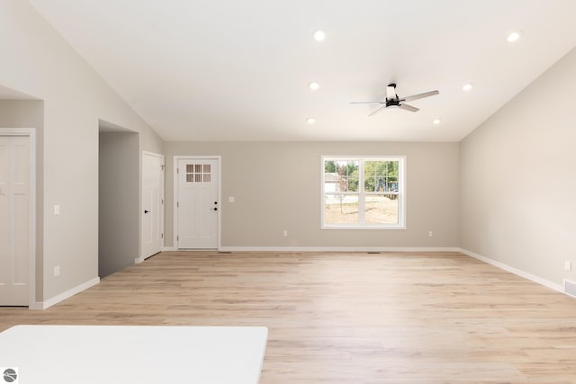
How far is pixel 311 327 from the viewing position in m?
3.10

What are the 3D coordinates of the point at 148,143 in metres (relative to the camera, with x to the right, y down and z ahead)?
(-2.64, -0.92, 6.16)

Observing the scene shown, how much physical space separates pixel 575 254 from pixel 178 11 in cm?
545

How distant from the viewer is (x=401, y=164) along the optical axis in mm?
7023

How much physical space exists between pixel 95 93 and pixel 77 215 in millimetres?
1704

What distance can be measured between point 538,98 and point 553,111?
34cm

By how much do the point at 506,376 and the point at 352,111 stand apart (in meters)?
4.28

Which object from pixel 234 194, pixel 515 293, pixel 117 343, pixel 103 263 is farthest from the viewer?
pixel 234 194

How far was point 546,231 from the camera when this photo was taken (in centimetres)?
448

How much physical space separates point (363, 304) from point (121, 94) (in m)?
4.66

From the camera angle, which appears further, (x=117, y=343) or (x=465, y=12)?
(x=465, y=12)

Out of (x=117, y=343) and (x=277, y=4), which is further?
(x=277, y=4)

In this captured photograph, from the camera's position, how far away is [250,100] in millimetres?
5301

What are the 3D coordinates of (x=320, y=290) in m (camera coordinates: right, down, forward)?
(0.43, 1.29, 4.28)

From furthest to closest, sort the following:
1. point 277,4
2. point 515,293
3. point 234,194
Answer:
point 234,194 > point 515,293 > point 277,4

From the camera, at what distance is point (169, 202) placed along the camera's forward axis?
6.96m

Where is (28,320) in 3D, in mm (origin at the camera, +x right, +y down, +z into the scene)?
(-2615, 1296, 3285)

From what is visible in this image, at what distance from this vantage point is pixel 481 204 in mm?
6090

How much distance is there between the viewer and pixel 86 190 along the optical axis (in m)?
4.41

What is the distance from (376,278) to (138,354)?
4.33m

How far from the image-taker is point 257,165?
6961 millimetres

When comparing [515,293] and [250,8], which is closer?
[250,8]

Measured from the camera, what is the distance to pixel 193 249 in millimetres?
6984
